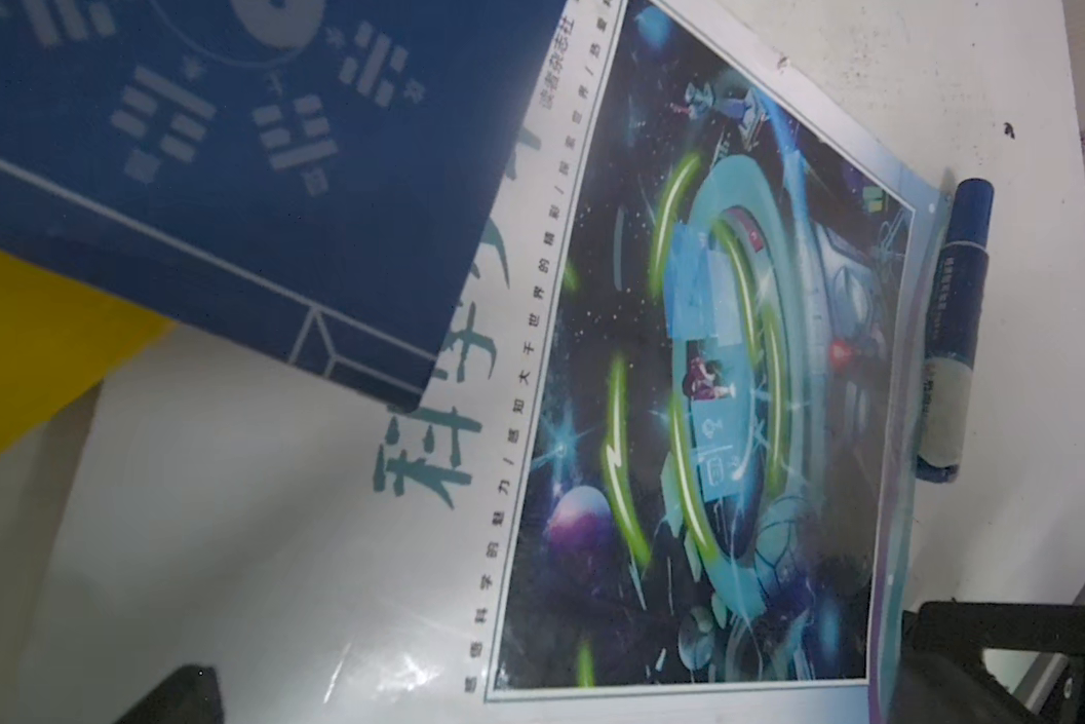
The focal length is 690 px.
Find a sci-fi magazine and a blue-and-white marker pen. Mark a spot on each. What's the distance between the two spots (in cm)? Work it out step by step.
Sci-fi magazine: at (710, 358), depth ≈ 20.2 cm
Blue-and-white marker pen: at (952, 328), depth ≈ 28.1 cm
Gap in the image plane ≈ 11.5 cm
Depth gap = 28.1 - 20.2 = 7.9 cm
Straight-line distance = √(gap in the image plane² + depth gap²) = √(11.5² + 7.9²) = 14.0 cm
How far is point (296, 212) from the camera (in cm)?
10.7
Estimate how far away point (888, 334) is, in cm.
26.3
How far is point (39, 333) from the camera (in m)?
0.095
